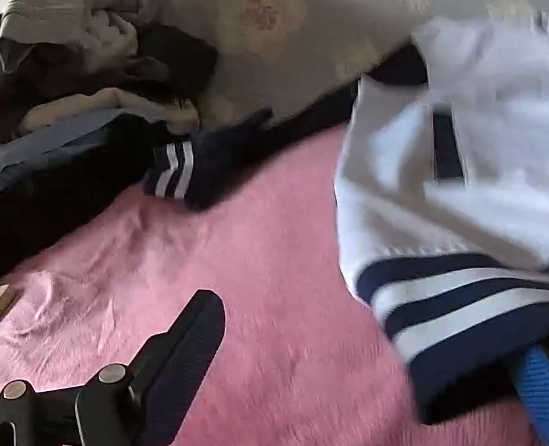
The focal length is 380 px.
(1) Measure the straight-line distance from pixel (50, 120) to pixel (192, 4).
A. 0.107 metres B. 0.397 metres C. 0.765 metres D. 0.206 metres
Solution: B. 0.397 metres
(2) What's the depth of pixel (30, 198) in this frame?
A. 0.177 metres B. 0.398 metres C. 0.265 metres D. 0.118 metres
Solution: B. 0.398 metres
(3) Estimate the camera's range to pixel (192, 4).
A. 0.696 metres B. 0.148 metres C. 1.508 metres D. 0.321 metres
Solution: A. 0.696 metres
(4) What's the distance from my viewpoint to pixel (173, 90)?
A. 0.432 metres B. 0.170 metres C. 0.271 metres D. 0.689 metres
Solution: D. 0.689 metres
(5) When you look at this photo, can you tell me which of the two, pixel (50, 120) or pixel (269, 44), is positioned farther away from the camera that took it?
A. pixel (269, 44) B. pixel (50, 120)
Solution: A. pixel (269, 44)
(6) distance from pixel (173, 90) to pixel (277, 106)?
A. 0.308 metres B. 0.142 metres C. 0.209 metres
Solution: C. 0.209 metres
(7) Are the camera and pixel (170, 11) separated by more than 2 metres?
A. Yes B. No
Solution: B. No
